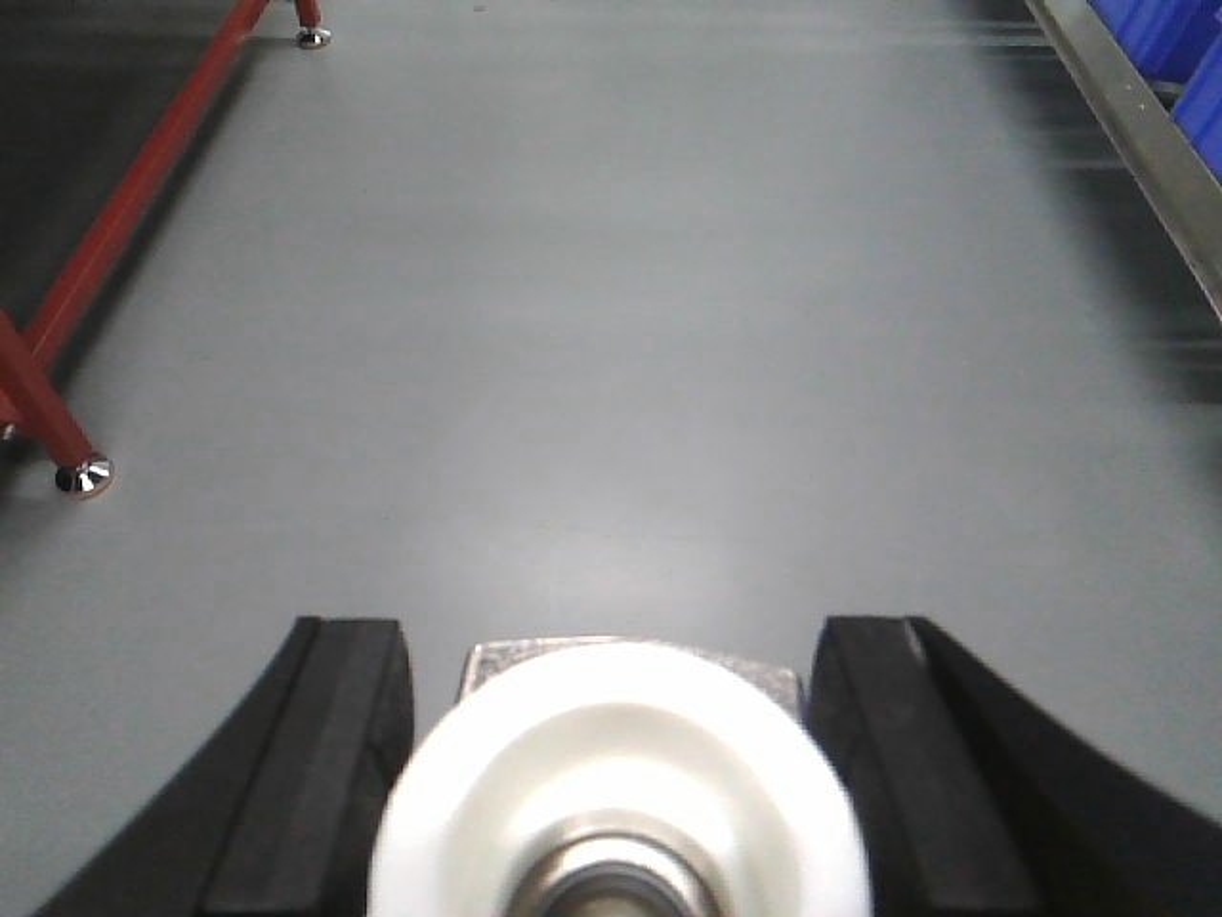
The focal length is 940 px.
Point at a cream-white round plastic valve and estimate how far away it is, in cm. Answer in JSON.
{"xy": [638, 744], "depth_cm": 11.0}
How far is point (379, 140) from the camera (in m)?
2.076
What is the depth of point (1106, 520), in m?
1.413
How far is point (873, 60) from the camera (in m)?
2.327
